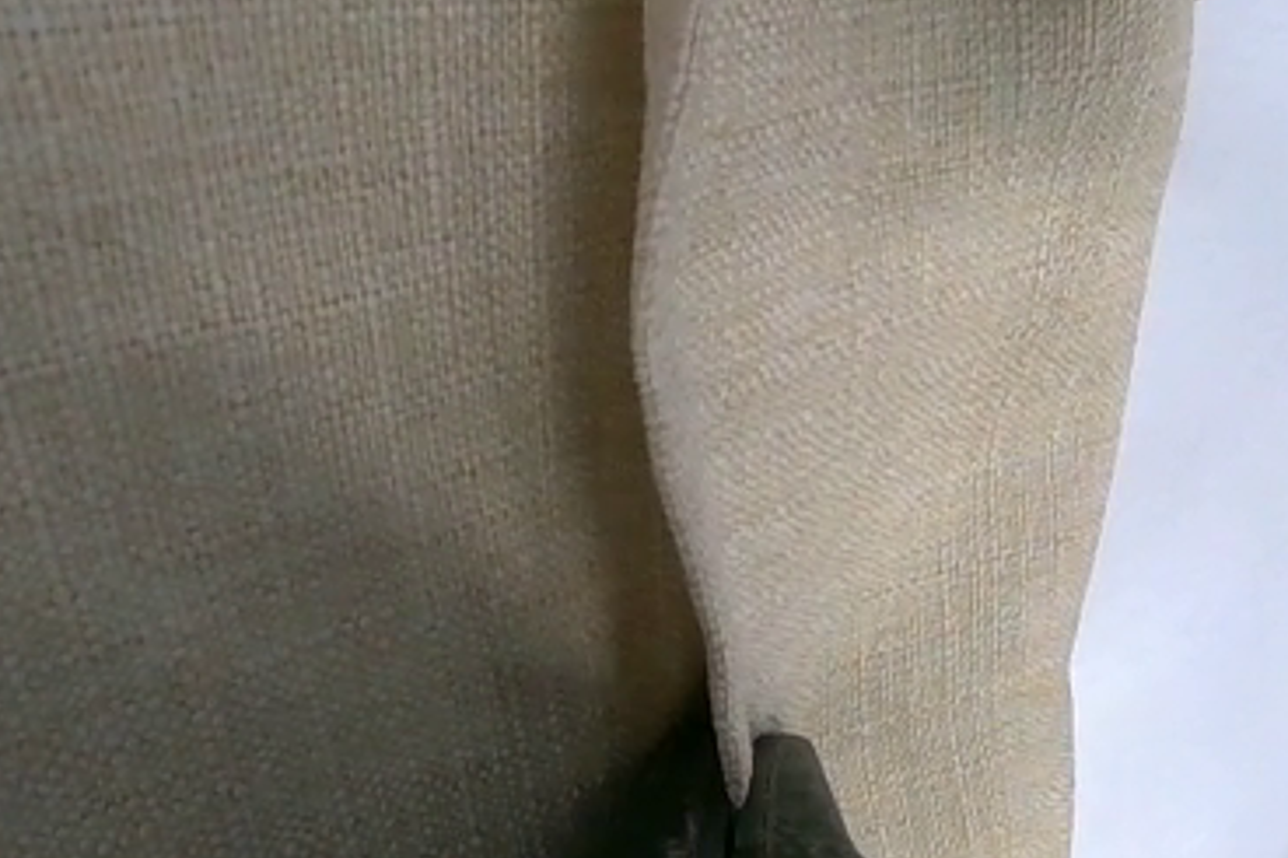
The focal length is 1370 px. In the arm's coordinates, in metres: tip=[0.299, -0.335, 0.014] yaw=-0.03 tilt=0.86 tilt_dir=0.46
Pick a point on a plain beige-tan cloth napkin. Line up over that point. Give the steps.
Plain beige-tan cloth napkin: pixel (124, 274)
Spot straight below the gripper: (707, 735)
Gap right in the image ~ -0.051 m
Gap up in the image ~ 0.064 m
Image right, in the arm's axes = (cos(yaw), sin(yaw)) = (cos(-0.03), sin(-0.03)) = (1.000, -0.030)
Image up, in the arm's axes = (-sin(yaw), cos(yaw)) = (0.030, 1.000)
Move = gap right * image right + gap up * image up = -0.051 * (1.000, -0.030) + 0.064 * (0.030, 1.000) = (-0.049, 0.066) m
New position = tip + move = (0.299, -0.335) + (-0.049, 0.066) = (0.250, -0.269) m
Distance to move = sqrt((-0.049)**2 + 0.066**2) = 0.082 m
Lined up before the move (within 0.02 m)? 0.082 >= 0.02, so no
